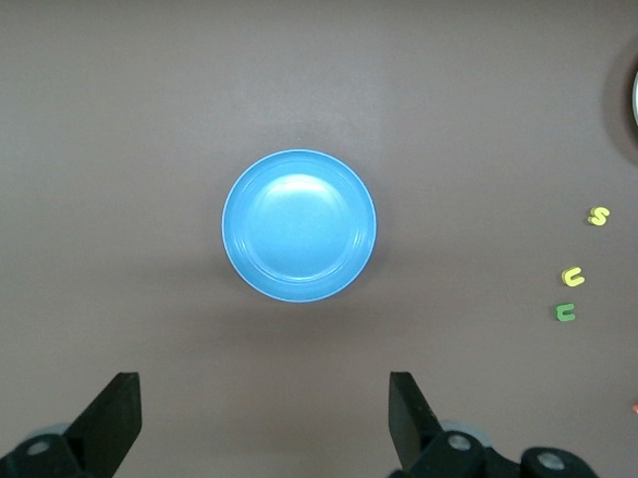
distance from camera to the blue plate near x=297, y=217 in centimeters? Number only.
55.9
Relative to the hand, does the blue plate fall on the left or right?
right
